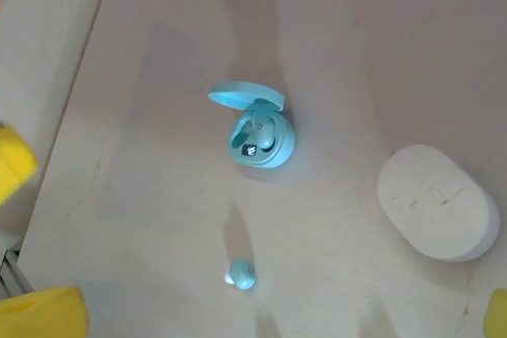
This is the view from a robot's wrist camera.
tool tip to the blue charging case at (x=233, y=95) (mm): 202
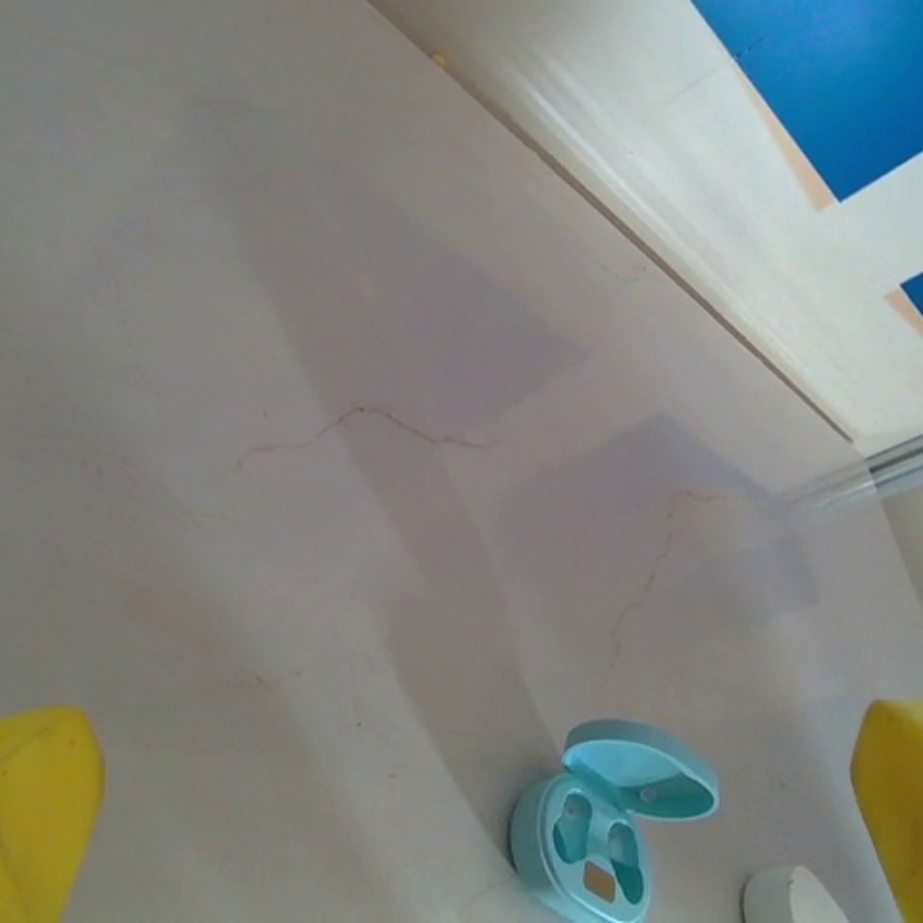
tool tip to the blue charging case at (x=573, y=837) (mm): 178
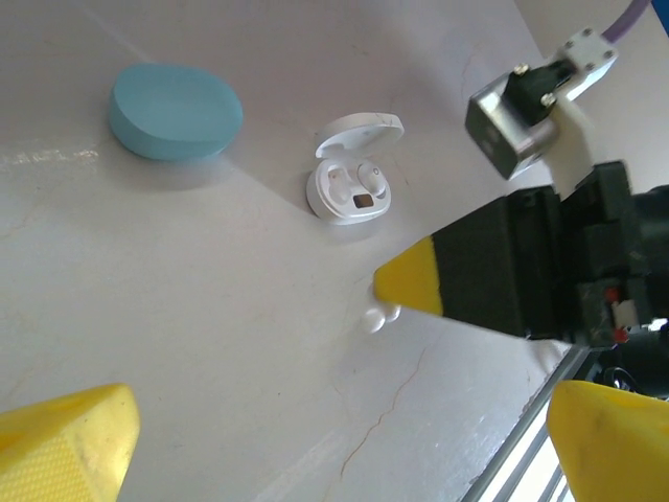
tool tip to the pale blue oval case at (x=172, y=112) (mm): 150
